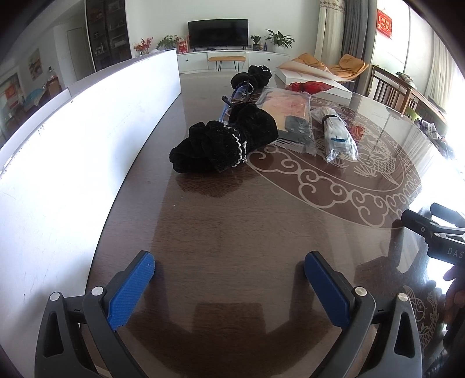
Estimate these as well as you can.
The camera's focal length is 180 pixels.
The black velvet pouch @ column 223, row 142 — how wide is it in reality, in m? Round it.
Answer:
0.05 m
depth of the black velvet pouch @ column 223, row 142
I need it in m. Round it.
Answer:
0.15 m
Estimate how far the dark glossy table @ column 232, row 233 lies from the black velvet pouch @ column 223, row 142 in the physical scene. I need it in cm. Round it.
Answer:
7 cm
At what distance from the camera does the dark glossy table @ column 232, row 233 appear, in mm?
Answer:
132 mm
